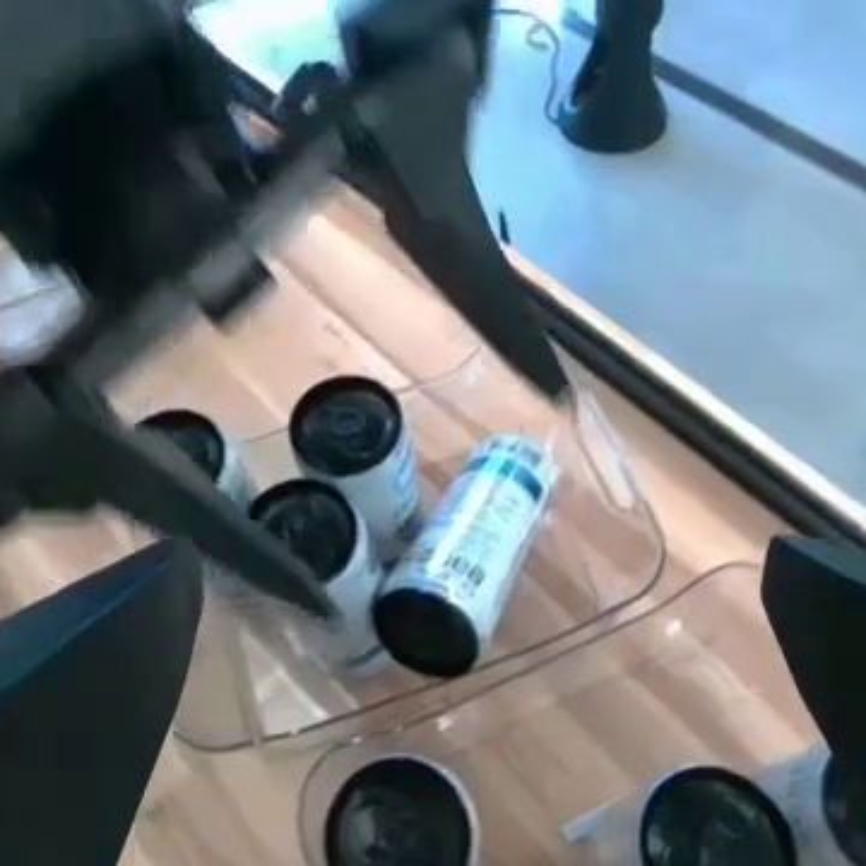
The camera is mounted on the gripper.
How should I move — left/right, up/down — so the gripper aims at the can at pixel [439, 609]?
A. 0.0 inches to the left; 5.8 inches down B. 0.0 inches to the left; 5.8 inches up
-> A
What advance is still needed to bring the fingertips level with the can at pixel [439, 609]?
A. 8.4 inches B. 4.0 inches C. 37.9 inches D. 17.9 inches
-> A
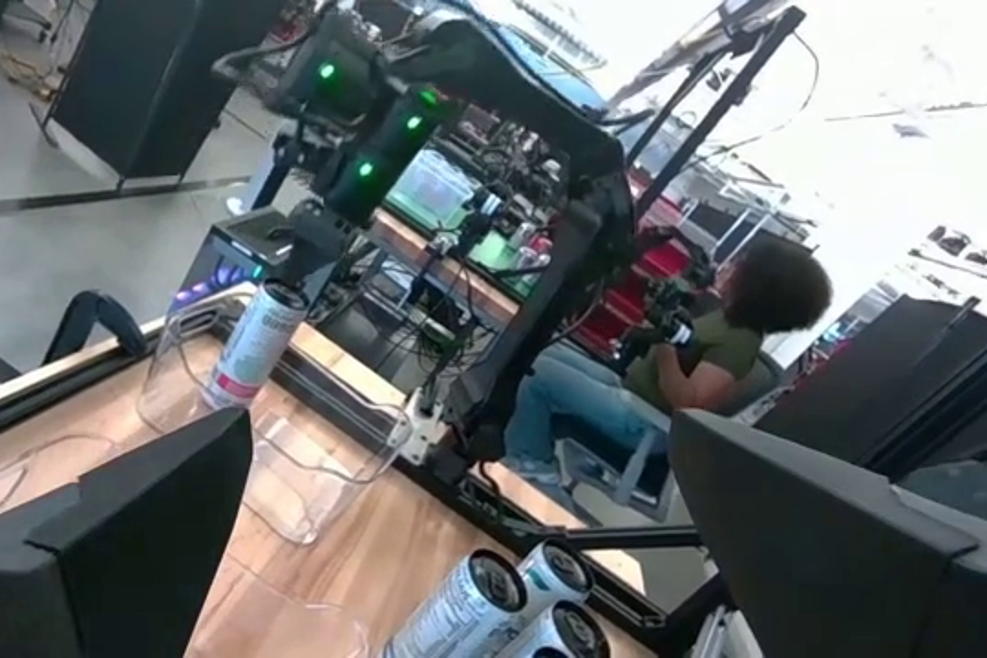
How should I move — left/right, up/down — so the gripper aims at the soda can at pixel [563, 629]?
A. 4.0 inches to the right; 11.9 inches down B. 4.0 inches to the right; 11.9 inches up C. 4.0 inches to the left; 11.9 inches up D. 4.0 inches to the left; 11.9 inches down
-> A
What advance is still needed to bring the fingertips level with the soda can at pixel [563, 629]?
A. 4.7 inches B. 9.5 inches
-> B
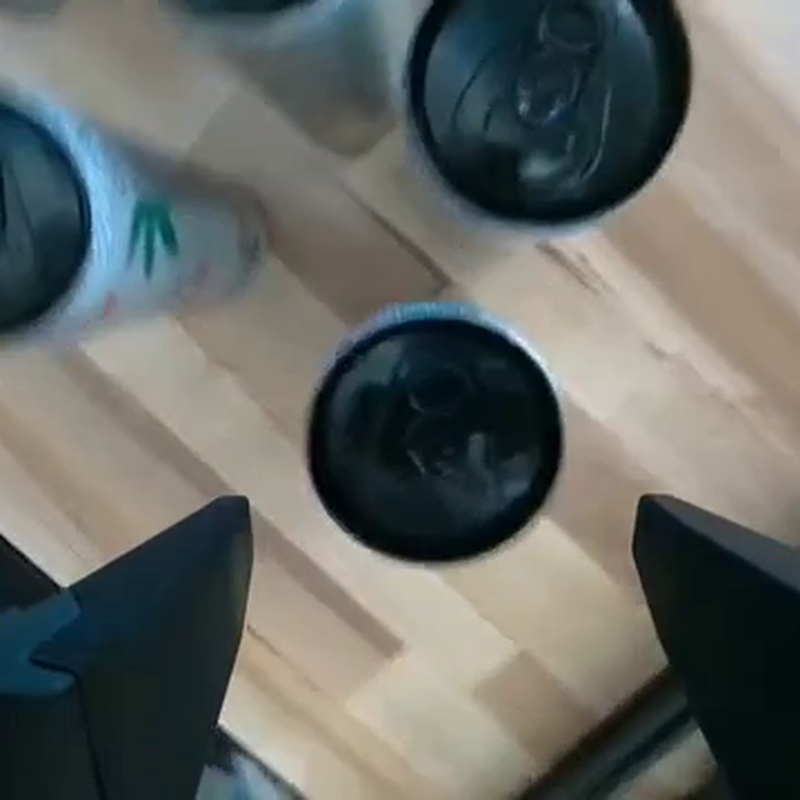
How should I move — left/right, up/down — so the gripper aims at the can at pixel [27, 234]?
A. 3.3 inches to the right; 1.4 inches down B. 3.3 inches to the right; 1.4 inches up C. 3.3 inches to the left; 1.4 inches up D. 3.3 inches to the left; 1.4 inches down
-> C
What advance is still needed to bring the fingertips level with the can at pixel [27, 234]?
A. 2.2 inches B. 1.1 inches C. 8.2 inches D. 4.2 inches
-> A
